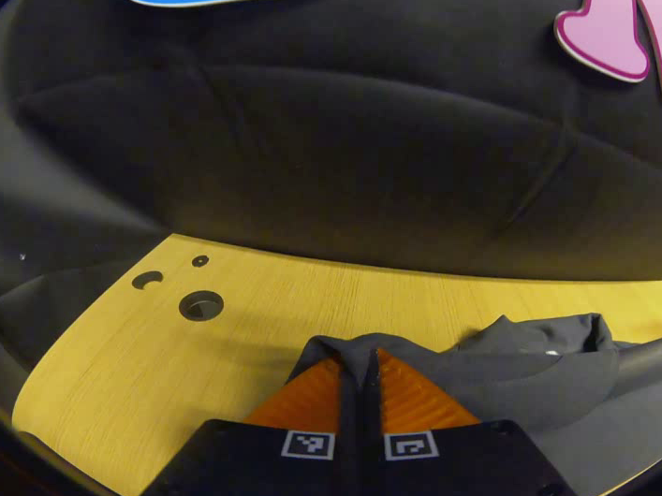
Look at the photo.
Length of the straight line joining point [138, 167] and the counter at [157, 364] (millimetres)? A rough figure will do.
261

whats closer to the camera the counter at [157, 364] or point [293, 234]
counter at [157, 364]

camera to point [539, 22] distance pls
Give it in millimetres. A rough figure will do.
118

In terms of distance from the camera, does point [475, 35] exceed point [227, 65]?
no

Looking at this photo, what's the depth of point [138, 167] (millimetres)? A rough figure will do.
310

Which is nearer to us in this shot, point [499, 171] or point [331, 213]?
point [499, 171]

